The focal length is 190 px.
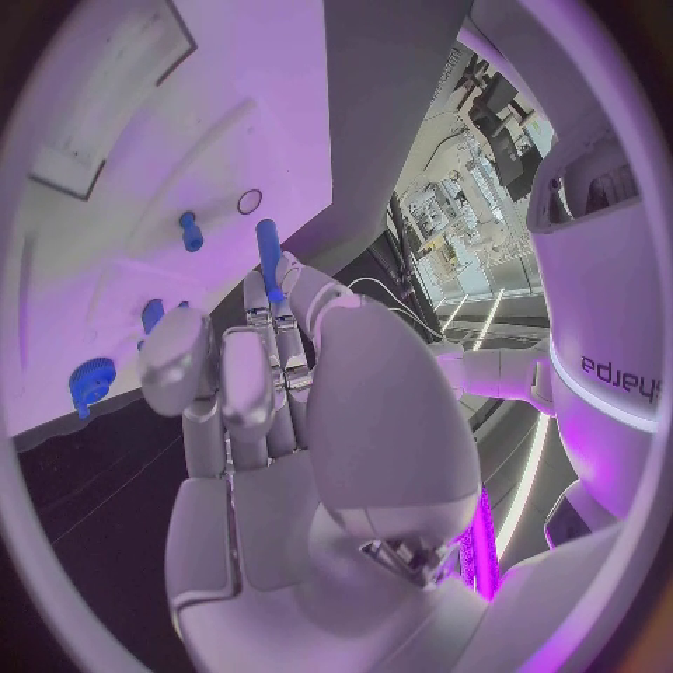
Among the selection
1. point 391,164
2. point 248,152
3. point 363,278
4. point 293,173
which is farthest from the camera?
point 363,278

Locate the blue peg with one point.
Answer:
[267,257]

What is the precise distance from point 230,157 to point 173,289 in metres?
0.115

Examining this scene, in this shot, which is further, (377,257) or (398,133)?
(377,257)

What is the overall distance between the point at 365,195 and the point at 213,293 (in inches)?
10.31

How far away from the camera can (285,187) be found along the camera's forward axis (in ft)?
0.504

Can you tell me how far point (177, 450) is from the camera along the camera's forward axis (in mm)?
615

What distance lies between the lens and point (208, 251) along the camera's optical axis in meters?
0.146

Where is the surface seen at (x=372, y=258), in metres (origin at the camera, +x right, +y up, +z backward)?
(0.160, 0.231, -0.678)

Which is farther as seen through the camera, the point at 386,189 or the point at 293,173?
the point at 386,189

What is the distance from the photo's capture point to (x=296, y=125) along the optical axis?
0.104 metres

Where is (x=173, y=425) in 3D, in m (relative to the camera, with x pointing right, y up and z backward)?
(-0.686, -0.316, -0.628)

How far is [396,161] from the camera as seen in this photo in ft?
0.769

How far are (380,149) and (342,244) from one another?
24.4 centimetres

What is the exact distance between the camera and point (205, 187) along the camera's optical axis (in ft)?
0.309

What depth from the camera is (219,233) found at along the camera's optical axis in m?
0.139

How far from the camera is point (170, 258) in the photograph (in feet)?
0.381

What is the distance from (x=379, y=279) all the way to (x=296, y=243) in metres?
0.475
